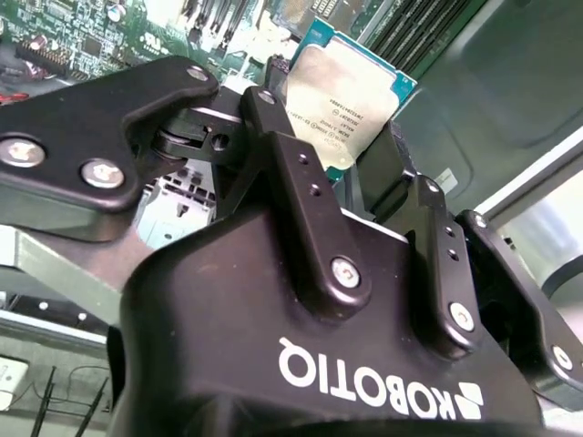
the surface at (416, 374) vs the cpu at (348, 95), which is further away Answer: the cpu at (348, 95)
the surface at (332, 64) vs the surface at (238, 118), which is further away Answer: the surface at (332, 64)
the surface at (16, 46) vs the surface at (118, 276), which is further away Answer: the surface at (16, 46)
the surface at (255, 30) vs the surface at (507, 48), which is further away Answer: the surface at (255, 30)
